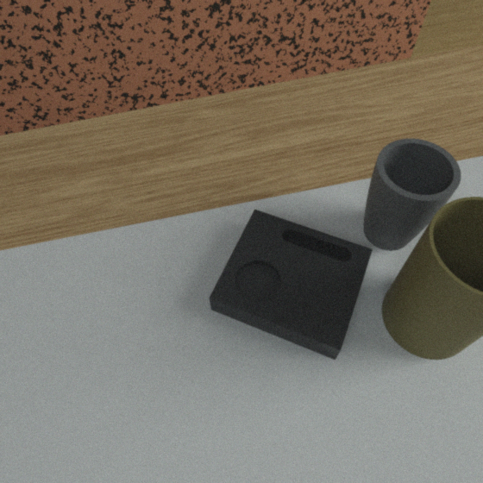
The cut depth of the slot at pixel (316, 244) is 1 cm.
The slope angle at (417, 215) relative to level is 86 deg.
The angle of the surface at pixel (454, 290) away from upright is 0 deg.
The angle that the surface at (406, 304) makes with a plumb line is 1 deg.
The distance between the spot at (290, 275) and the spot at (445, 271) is 10 cm.
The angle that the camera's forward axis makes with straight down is 32 deg.
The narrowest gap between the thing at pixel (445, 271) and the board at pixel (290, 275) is 2 cm.
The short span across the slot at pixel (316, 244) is 1 cm.
